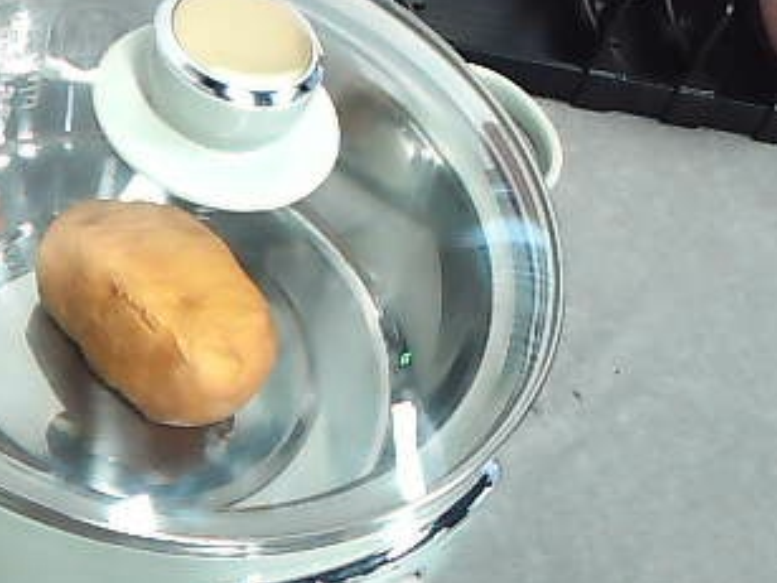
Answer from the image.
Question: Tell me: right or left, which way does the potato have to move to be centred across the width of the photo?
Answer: Right.

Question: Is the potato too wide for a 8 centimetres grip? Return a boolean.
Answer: False

